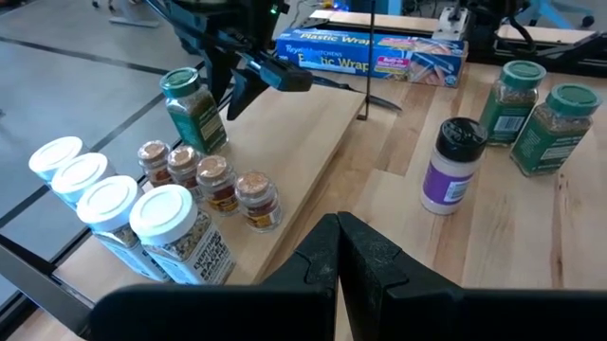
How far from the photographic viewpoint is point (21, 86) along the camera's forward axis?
2539mm

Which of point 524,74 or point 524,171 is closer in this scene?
point 524,74

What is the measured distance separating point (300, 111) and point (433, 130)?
0.677 ft

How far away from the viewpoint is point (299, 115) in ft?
1.479

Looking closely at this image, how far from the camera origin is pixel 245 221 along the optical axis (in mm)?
332

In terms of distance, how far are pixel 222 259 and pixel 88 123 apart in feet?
7.735

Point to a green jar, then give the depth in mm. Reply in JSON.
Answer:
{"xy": [195, 108], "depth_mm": 349}

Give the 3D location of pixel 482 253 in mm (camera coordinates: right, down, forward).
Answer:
(190, 87, 328)

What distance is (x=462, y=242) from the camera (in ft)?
1.114

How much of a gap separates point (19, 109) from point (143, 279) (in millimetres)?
2894

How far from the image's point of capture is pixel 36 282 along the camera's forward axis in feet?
0.973

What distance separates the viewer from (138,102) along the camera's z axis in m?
2.219

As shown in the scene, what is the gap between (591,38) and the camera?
494mm

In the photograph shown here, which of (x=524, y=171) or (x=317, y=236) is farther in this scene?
(x=524, y=171)

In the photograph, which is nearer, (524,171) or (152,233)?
(152,233)

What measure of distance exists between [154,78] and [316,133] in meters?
2.459

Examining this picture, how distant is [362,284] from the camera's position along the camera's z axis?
72 mm

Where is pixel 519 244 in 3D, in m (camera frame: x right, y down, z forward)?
(0.232, 0.078, 0.331)
